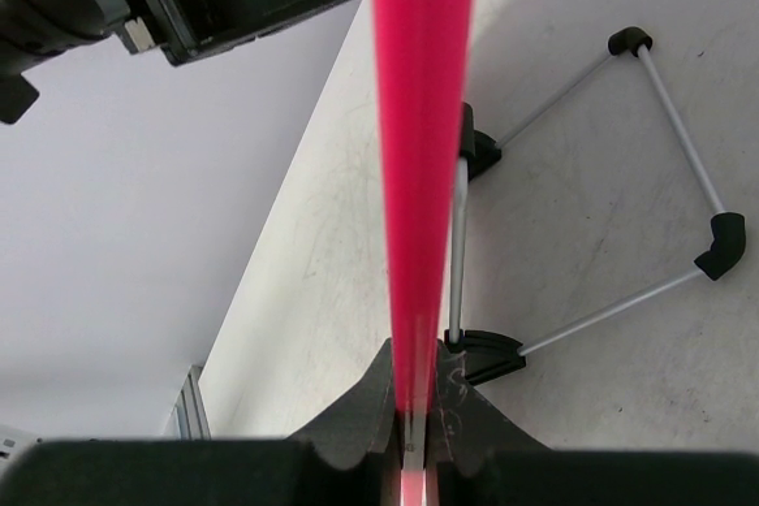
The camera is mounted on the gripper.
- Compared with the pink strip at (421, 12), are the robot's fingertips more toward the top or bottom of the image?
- bottom
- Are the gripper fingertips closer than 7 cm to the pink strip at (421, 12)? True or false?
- false
